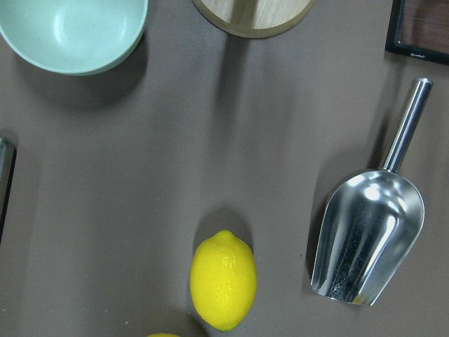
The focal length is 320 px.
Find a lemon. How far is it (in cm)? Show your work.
Position in the image: (223, 280)
Edges: (189, 280), (257, 280)
Apparent size = 257 - 189 = 68 px
Actual size ~ 6.2 cm
Distance = focal length * actual size / apparent size = 320 * 6.2 / 68 = 29.2 cm
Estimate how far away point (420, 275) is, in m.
0.361
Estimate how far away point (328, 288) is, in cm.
34.5
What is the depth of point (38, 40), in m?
0.316
